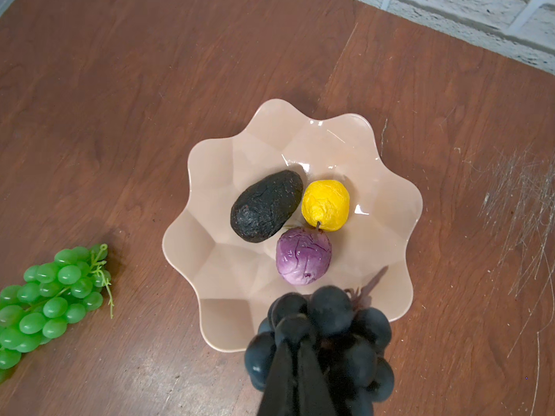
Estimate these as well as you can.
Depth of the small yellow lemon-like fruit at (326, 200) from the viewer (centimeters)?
About 28.5 centimeters.
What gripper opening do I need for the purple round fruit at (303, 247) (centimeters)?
About 5.5 centimeters.
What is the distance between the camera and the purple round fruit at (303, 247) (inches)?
About 10.1 inches.
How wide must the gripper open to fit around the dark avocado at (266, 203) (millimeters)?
About 51 millimeters.
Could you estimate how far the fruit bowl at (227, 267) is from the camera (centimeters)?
About 29.0 centimeters.
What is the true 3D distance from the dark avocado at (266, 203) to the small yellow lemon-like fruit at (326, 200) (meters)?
About 0.065 meters.
